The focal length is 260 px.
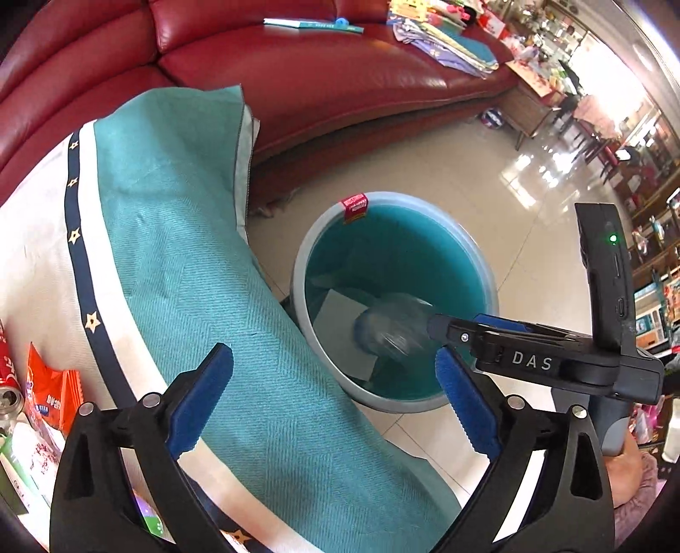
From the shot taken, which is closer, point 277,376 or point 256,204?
point 277,376

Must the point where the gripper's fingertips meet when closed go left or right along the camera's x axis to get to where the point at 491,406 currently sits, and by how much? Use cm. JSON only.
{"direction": "right", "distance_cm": 5.1}

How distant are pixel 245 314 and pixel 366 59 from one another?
0.68 meters

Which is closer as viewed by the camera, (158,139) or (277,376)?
(277,376)

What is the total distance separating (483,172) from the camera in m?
1.06

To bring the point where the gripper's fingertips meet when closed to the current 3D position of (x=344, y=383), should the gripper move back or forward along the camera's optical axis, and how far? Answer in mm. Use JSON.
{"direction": "forward", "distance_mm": 66}

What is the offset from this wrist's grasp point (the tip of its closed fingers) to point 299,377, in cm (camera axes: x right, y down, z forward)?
(-1.9, 2.5, 1.6)

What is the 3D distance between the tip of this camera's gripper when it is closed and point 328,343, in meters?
0.32

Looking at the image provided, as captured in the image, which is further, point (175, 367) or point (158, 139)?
point (158, 139)

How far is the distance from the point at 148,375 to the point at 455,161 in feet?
4.23

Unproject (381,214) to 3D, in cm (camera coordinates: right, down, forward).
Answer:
(5.8, -7.3, 29.9)

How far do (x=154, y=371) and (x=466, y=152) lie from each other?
1.42m

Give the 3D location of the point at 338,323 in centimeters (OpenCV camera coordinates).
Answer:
(1.1, 8.1, 44.8)

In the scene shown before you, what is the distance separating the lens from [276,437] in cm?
13.2

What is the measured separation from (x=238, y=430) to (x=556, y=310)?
1.26 metres

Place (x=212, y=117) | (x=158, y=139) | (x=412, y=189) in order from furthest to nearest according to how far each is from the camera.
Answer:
(x=412, y=189), (x=212, y=117), (x=158, y=139)

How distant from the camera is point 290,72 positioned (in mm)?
403

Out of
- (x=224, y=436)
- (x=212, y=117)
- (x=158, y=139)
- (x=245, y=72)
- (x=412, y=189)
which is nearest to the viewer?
(x=224, y=436)

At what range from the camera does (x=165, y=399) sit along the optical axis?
2.59 inches

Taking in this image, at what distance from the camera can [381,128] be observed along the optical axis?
0.63 meters

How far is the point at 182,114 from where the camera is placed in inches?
11.02

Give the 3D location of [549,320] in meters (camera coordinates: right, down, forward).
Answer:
(0.913, 0.185, 0.808)

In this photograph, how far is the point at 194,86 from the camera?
0.35 meters

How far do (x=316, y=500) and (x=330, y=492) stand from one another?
0.01m

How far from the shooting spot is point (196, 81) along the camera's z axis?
36.1cm

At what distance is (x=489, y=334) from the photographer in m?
0.12

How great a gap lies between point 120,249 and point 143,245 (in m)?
0.02
